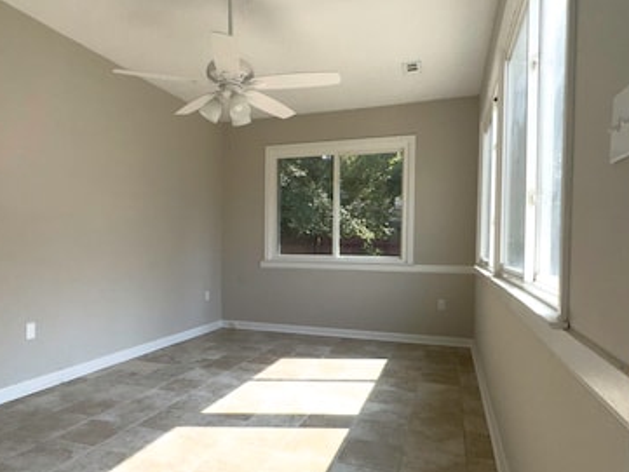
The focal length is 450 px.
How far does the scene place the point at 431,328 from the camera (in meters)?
4.88

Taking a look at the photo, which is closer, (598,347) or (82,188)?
(598,347)

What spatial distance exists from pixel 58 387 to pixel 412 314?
11.3ft

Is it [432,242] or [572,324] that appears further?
[432,242]

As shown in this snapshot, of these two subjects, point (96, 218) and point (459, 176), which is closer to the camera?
point (96, 218)

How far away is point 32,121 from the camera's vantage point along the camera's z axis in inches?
121

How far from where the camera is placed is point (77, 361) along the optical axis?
3.42 meters

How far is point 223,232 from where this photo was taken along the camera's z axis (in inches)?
218

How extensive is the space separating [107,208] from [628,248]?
3764mm

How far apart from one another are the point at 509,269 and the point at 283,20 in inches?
86.7

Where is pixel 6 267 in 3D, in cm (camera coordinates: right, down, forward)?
(-210, 22, 288)

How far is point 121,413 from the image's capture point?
2.69 meters

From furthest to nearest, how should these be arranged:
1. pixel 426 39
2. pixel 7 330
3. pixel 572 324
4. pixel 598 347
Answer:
pixel 426 39 → pixel 7 330 → pixel 572 324 → pixel 598 347

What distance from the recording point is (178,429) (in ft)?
8.18

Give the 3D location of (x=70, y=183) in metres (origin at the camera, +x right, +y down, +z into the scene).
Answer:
(-1.91, -0.40, 3.39)

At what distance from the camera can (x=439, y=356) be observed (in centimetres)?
434

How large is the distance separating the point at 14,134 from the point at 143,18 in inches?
46.7

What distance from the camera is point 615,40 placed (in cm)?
91

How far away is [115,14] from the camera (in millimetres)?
3051

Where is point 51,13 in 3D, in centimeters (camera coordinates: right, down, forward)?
(-181, -151, 303)

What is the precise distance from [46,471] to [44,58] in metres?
2.76

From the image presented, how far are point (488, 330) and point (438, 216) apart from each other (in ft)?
6.16

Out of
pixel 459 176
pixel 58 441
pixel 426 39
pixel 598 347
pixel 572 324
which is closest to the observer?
pixel 598 347
